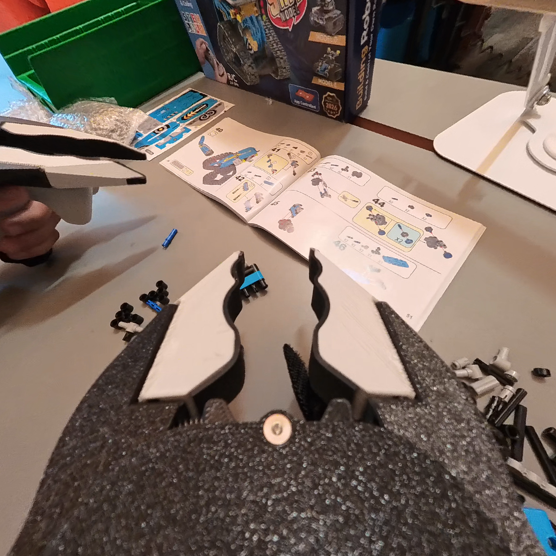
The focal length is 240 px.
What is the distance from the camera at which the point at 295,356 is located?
181 mm

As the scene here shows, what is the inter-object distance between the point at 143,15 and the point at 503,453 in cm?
64.7

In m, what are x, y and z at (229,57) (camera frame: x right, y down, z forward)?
(-0.076, -0.346, 0.374)

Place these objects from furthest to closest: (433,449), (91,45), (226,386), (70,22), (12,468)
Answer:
(70,22) → (91,45) → (12,468) → (226,386) → (433,449)

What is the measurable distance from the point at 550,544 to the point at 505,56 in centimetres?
259.4

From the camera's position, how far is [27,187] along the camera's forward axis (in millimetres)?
188

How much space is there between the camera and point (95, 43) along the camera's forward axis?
348 millimetres

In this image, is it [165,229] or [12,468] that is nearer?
[12,468]

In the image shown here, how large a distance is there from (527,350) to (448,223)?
0.382ft

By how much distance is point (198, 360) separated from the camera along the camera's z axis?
71 mm

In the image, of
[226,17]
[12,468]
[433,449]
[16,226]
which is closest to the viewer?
[433,449]

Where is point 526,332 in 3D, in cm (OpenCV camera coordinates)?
(17.6, 3.9, 16.7)

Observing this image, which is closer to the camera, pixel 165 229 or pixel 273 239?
pixel 273 239

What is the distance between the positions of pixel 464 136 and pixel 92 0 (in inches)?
27.15

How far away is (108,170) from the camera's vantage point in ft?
0.648

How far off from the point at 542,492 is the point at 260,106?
1.592 ft

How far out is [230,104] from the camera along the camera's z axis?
39.0cm

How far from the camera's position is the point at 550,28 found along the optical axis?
179 mm

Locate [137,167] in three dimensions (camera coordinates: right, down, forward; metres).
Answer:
(-0.197, -0.155, 0.337)

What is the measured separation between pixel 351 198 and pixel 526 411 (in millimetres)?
203

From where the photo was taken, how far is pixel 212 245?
0.248 m

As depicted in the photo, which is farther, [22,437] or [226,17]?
[226,17]

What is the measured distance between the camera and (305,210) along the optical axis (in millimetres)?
237
